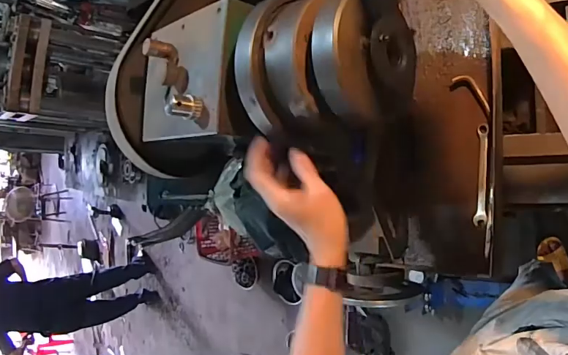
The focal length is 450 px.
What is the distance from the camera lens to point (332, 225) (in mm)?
469

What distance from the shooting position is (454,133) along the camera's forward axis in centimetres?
57.4

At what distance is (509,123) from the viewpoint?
536 millimetres

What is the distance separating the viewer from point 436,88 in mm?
593

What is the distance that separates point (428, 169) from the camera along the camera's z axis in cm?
60.0

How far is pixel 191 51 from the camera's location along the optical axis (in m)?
0.569

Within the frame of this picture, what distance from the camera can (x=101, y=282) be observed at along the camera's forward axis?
2.606 metres

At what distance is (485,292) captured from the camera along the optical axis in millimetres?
1249

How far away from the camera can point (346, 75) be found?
1.376 feet
